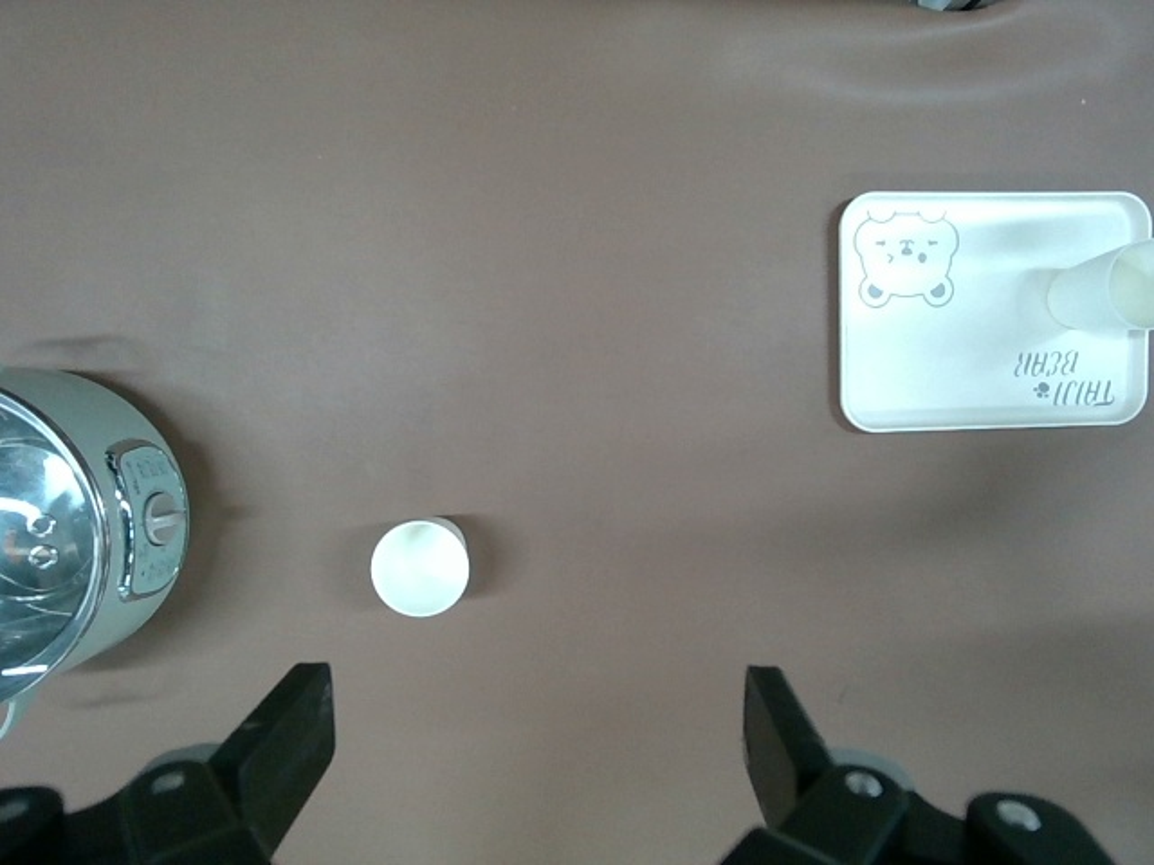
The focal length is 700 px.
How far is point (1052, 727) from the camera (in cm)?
69.3
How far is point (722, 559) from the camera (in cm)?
65.7
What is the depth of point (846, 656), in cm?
67.2
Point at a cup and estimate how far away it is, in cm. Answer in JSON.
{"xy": [1104, 292], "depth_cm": 59.2}
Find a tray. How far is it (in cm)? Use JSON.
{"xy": [956, 343], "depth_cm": 66.1}
